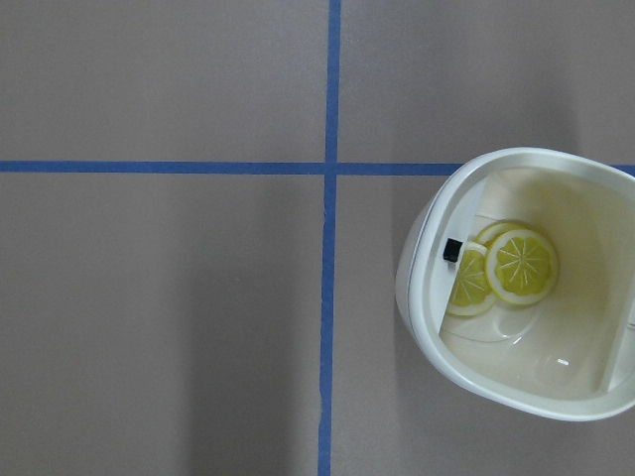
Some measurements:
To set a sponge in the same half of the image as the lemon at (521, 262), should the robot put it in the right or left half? right
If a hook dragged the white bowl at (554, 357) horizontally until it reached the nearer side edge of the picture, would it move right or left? right
